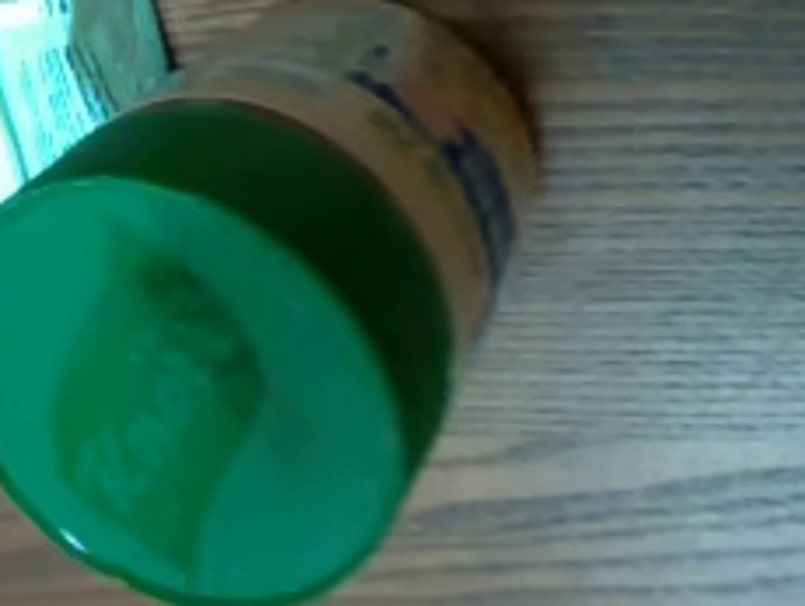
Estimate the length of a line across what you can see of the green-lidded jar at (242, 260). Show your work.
Real size ≈ 9.7 cm
Edge pixels: (86, 558), (379, 0)
Size in the image = √((379 − 86)² + (558 − 0)²) = 630 px
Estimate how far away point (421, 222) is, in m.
0.152
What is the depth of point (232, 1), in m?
0.214
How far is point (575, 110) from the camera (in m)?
0.201
